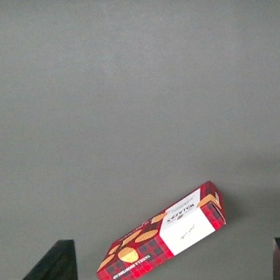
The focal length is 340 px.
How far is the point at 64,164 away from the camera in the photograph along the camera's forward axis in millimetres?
594

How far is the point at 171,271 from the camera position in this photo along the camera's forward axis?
590mm

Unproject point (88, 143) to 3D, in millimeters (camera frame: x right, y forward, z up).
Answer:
(-82, 579, -5)

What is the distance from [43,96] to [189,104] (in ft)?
0.781

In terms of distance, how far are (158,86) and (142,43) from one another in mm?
71

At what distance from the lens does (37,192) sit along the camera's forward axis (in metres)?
0.613

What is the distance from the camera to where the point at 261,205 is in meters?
0.544

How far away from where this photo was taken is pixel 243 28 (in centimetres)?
50.1

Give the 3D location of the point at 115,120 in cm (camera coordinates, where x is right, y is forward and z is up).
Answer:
(-3.8, 56.4, 3.1)

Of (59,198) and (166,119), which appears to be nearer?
(166,119)

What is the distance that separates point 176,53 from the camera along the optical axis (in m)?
0.526

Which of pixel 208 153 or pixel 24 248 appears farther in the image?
pixel 24 248

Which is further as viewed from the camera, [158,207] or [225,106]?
[158,207]

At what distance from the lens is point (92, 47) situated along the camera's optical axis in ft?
1.806

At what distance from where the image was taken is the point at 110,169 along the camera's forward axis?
0.581 metres

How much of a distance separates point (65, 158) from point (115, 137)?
0.092 meters

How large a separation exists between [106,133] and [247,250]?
31.0 centimetres

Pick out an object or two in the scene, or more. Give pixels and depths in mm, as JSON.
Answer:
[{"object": "red box", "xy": [163, 239], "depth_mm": 472}]
